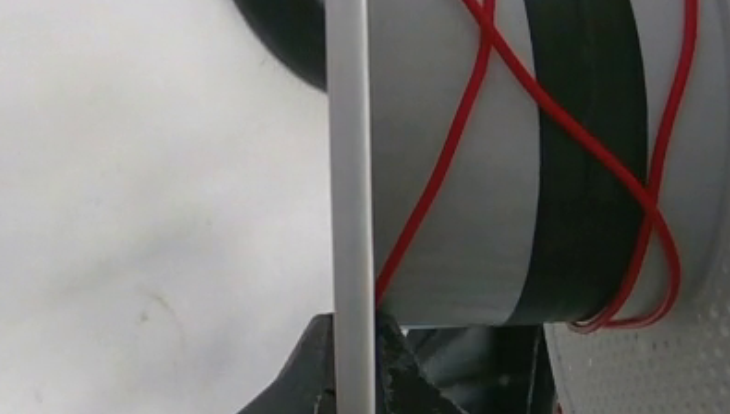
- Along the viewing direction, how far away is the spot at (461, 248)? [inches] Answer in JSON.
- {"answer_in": 5.5}
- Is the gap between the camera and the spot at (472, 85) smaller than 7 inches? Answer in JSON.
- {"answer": true}
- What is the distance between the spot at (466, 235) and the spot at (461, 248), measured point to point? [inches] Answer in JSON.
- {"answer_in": 0.1}
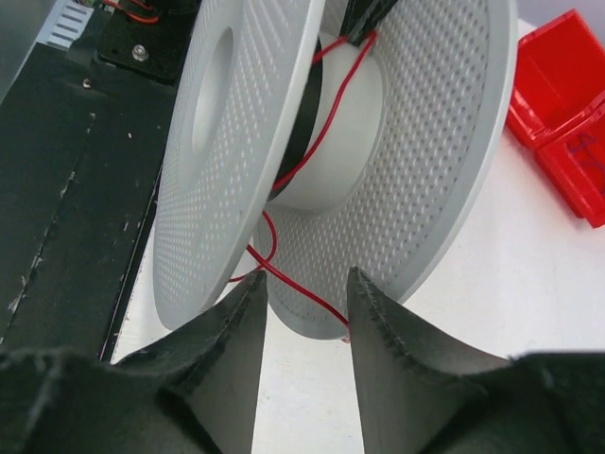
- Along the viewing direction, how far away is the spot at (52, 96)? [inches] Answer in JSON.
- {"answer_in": 13.3}
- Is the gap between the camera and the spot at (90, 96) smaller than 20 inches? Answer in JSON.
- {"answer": true}
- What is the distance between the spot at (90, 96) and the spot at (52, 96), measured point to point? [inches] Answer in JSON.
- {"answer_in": 1.1}
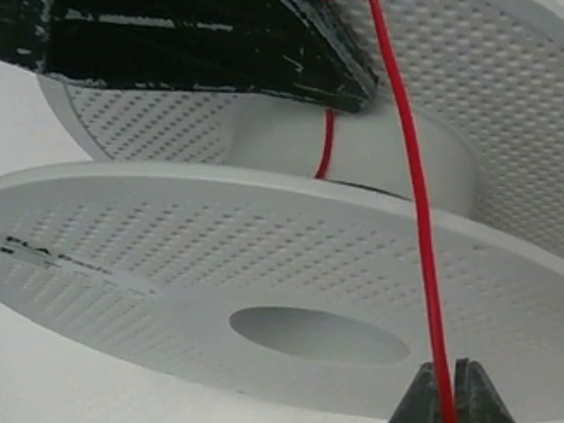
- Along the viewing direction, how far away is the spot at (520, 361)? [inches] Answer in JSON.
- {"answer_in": 7.5}
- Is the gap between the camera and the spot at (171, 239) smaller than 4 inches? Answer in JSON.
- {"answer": false}
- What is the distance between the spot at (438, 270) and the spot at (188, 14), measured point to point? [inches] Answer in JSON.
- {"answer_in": 3.1}
